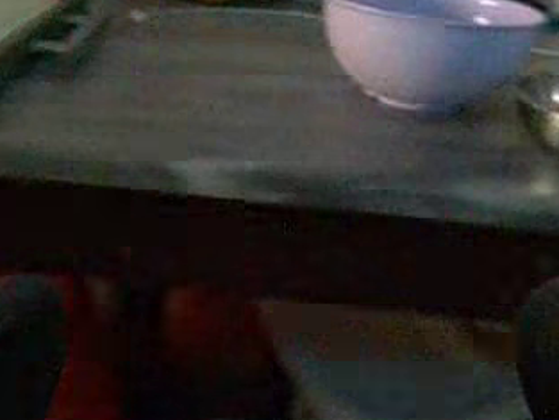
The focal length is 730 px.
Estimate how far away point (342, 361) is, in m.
0.854
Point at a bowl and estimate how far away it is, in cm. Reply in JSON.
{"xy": [429, 50], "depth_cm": 40.0}
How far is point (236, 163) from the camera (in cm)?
35.8
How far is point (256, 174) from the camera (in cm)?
35.0
